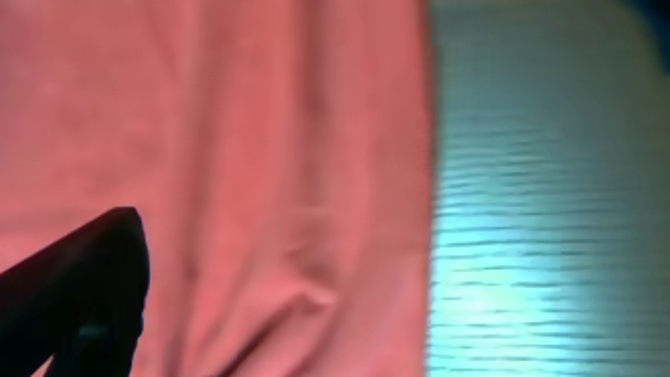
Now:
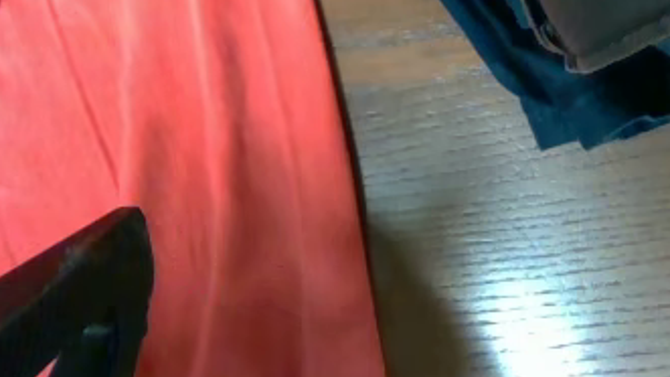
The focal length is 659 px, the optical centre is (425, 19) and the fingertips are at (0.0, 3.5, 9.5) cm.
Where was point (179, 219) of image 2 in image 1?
[239, 130]
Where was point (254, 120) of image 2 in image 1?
[330, 33]
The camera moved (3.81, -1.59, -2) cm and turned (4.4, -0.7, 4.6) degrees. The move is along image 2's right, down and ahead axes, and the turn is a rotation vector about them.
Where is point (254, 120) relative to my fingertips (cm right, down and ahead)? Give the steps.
In image 1: (330, 33)
Lens distortion: small
With the camera's turn undone = (330, 33) rotated by (-4.4, 0.7, -4.6) degrees = (341, 91)
Disparity in x = 341 - 254 = 87 px
Pixels from centre = 341 - 425 = -84 px
Depth = (focal length * move right - pixels from centre * move ahead) / disparity = (659 * 3.81 - (-84) * (-2)) / 87 = (2510.79 - 168) / 87 = 2342.79 / 87 = 26.9 cm
Right of the camera = (x - centre x) * depth / focal length = (254 - 425) * 26.9 / 659 = -7.0 cm
Down from the camera = (y - centre y) * depth / focal length = (120 - 19) * 26.9 / 659 = 4.1 cm
From the fingertips = (right, down, depth) - fingertips = (-7.0, 4.1, 26.9) - (0.0, 3.5, 9.5) = (-7.0, 0.6, 17.4) cm
Would the fingertips close on that exact spot? no
